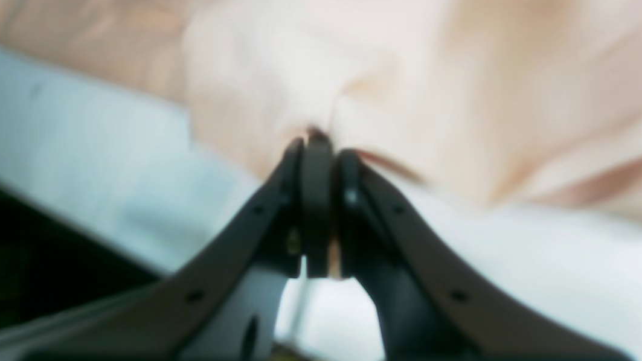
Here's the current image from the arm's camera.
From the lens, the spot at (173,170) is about 25.8 centimeters away.
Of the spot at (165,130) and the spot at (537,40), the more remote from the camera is the spot at (165,130).
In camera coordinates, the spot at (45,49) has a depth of 31.0 centimeters.
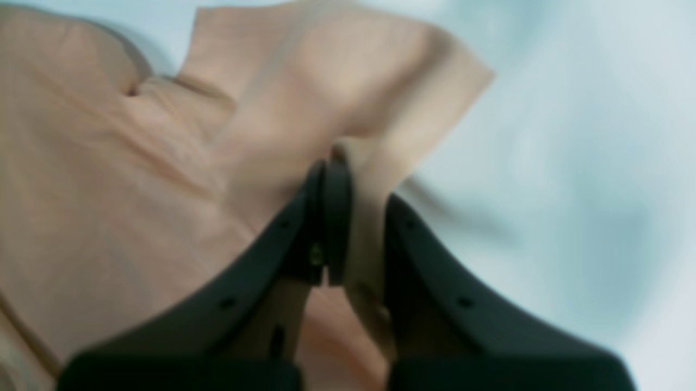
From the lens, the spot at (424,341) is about 6.9 centimeters away.
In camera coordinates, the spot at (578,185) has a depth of 14.3 centimeters.
